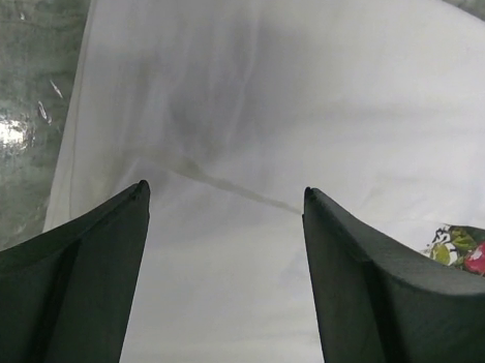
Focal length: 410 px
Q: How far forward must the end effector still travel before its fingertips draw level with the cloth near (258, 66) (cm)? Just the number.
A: 6.5
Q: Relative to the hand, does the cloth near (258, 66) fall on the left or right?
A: right
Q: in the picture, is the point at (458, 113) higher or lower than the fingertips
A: higher
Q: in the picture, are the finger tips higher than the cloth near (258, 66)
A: no
